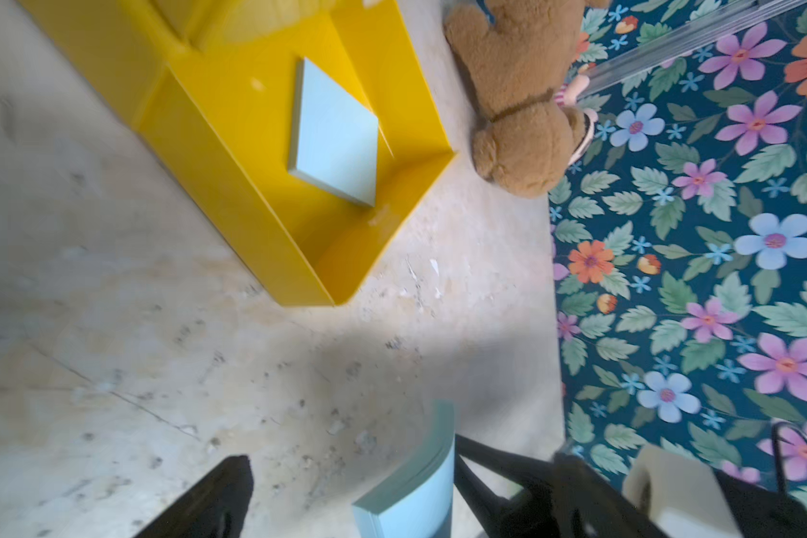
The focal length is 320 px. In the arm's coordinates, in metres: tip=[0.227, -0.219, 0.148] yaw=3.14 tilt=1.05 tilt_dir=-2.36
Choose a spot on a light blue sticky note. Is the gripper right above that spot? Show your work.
Light blue sticky note: at (334, 126)
Where the gripper would land: (217, 418)
Gap right in the image ≈ 0.055 m
Gap up in the image ≈ 0.192 m
Image right, in the arm's axes = (cos(yaw), sin(yaw)) = (cos(3.14), sin(3.14)) = (-1.000, 0.002)
Image up, in the arm's axes = (-sin(yaw), cos(yaw)) = (-0.002, -1.000)
Move = gap right × image right + gap up × image up = 0.055 × (-1.000, 0.002) + 0.192 × (-0.002, -1.000) = (-0.055, -0.192) m
Goal = tip + move = (0.227, -0.219) + (-0.055, -0.192) = (0.172, -0.411) m
Length of the move = √((-0.055)² + (-0.192)²) = 0.200 m
Lined up (within 0.02 m)? 0.200 ≥ 0.02, so no
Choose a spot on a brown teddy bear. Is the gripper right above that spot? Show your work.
Brown teddy bear: at (516, 54)
Where the gripper would land: (217, 418)
Gap right in the image ≈ 0.249 m
Gap up in the image ≈ 0.355 m
Image right, in the arm's axes = (cos(yaw), sin(yaw)) = (cos(3.14), sin(3.14)) = (-1.000, 0.002)
Image up, in the arm's axes = (-sin(yaw), cos(yaw)) = (-0.002, -1.000)
Move = gap right × image right + gap up × image up = 0.249 × (-1.000, 0.002) + 0.355 × (-0.002, -1.000) = (-0.250, -0.355) m
Goal = tip + move = (0.227, -0.219) + (-0.250, -0.355) = (-0.023, -0.574) m
Length of the move = √((-0.250)² + (-0.355)²) = 0.434 m
Lined up (within 0.02 m)? 0.434 ≥ 0.02, so no
